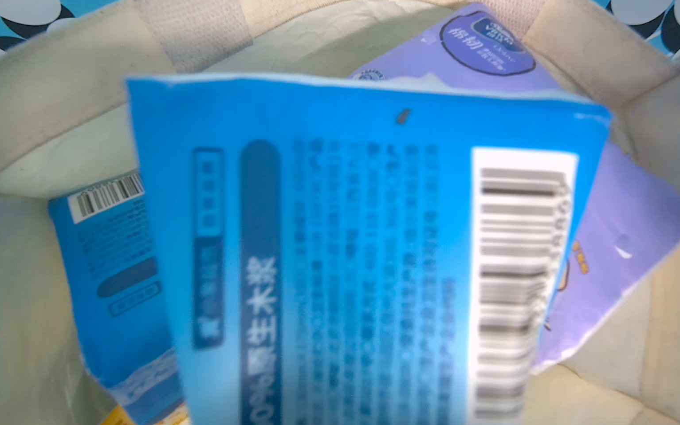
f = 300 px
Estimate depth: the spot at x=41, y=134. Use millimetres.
I'd estimate 109 mm.
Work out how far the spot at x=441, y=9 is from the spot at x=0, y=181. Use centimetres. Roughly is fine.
About 20 cm apart.
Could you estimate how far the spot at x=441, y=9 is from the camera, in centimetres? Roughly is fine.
I'd say 15 cm.
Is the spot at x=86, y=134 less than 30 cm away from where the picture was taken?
Yes
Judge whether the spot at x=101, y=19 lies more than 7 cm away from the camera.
Yes
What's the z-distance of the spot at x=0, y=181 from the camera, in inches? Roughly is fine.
Roughly 4 in from the viewpoint.
